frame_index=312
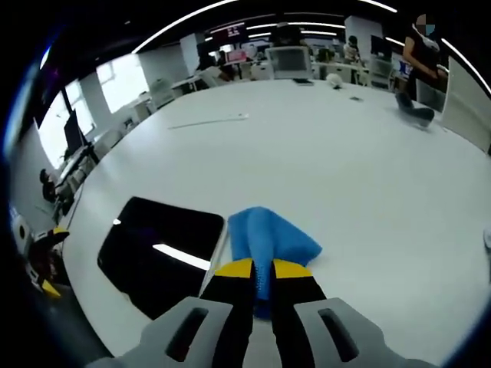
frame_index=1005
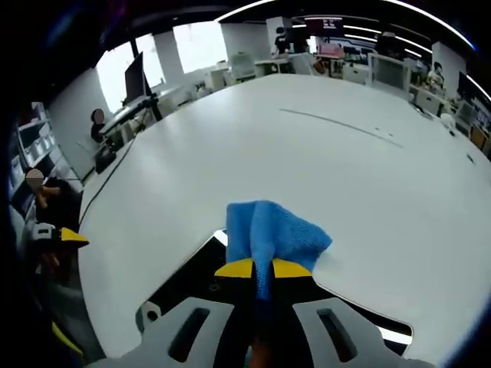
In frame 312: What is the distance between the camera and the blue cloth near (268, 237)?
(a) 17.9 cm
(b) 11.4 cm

b

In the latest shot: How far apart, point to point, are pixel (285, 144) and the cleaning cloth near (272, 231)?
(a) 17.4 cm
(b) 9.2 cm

a

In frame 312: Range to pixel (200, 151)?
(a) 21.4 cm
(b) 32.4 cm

b

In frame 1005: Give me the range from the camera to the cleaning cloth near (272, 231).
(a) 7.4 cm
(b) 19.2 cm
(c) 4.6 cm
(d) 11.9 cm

d

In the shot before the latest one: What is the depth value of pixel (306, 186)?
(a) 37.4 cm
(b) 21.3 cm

b

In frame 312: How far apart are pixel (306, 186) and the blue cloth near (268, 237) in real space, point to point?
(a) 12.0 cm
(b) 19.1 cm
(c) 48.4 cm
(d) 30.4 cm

a

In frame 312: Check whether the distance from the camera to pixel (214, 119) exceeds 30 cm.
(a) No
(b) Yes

b

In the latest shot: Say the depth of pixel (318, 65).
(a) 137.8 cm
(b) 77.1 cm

a

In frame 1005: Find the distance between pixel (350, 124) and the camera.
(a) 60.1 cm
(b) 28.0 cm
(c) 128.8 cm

b

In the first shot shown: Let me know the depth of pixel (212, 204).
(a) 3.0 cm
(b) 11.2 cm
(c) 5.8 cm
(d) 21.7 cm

d

